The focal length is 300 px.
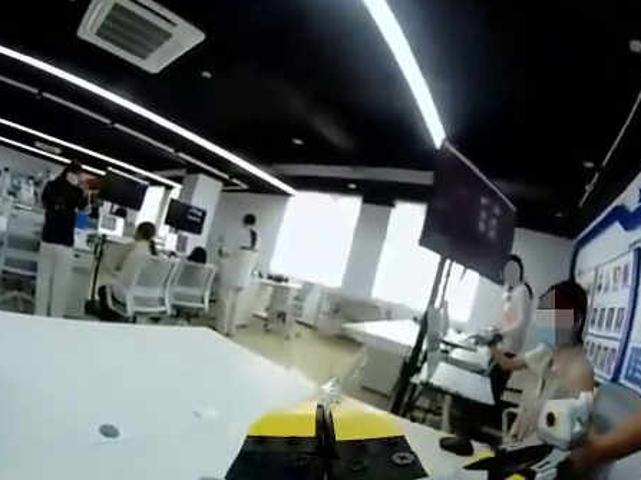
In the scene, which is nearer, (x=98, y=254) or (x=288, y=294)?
(x=98, y=254)

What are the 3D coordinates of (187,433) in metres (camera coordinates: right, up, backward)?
(-0.258, -0.363, -0.452)

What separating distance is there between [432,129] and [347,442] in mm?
2759

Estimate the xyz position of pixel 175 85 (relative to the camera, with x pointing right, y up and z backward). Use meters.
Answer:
(-1.676, 1.834, -2.923)

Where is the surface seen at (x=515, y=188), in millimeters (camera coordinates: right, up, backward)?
(2559, 727, -3373)

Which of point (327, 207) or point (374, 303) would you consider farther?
point (327, 207)

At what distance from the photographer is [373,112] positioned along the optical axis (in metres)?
3.079

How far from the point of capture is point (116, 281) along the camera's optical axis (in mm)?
2176

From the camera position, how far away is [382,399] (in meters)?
2.739

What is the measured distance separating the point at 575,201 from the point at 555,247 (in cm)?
105.3

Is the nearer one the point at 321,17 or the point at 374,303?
the point at 321,17

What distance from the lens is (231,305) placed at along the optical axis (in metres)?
3.619

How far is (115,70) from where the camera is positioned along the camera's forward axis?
8.139 ft

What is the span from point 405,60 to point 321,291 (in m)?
4.014

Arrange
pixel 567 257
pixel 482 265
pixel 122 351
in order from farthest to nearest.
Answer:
pixel 567 257, pixel 482 265, pixel 122 351

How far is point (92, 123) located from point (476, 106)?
233.24 inches

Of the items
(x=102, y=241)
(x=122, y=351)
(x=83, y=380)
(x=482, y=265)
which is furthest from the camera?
(x=102, y=241)

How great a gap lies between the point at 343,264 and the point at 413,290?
1358 mm

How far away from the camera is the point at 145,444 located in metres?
0.364

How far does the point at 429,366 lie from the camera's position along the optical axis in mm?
886

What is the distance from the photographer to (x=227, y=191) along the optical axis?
7.001 m

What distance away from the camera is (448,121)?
8.821ft

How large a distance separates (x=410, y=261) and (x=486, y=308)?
1.500 m
